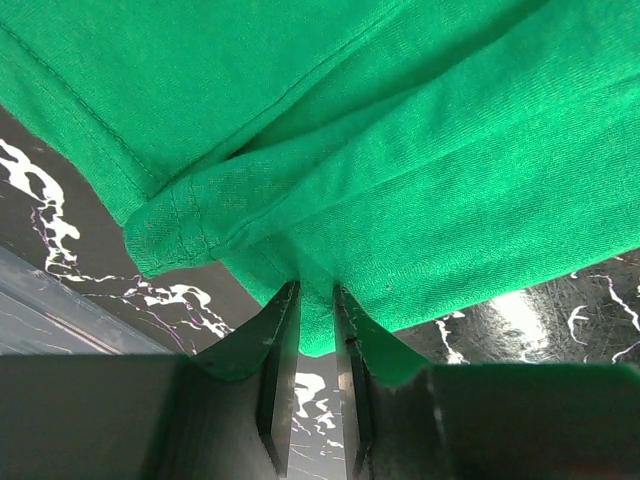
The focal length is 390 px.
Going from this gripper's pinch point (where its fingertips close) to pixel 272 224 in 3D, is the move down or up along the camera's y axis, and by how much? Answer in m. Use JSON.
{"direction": "up", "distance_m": 0.025}

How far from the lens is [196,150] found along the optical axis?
0.115 m

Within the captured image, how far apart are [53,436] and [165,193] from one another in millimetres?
97

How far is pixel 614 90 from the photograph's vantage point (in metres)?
0.097

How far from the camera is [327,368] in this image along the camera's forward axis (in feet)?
0.650

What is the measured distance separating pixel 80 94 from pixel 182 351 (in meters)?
0.132

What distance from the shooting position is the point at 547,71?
83mm

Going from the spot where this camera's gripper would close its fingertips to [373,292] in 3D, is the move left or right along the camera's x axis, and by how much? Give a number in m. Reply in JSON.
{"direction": "right", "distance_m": 0.021}

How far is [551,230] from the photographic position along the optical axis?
12.2 centimetres

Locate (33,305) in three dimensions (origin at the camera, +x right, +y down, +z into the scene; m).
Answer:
(-0.136, 0.029, 0.181)

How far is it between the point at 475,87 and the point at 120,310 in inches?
6.78

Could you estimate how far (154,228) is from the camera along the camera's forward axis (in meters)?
0.118

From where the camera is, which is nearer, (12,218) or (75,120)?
(75,120)

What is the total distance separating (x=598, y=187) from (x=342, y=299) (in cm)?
8.3

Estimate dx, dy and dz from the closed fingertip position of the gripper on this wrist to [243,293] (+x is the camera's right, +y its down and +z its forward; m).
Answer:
(-0.031, 0.002, 0.017)

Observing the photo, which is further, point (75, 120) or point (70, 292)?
point (70, 292)

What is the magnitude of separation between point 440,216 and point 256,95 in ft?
0.222

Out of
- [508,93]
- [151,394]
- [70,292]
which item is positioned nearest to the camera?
[151,394]

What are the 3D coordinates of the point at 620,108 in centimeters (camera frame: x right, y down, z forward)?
(7.7, -3.5, 10.0)

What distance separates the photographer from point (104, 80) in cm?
10.6

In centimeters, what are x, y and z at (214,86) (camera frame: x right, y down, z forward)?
(-2.9, -4.2, 10.4)

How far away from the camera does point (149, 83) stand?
0.345 feet

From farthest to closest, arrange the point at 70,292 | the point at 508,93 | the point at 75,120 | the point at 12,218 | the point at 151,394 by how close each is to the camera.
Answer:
the point at 70,292
the point at 12,218
the point at 75,120
the point at 508,93
the point at 151,394

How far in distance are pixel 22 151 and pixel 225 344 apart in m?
0.103

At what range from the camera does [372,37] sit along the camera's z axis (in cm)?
9.5

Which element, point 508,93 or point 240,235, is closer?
point 508,93

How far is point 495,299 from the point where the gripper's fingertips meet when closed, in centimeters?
7.2
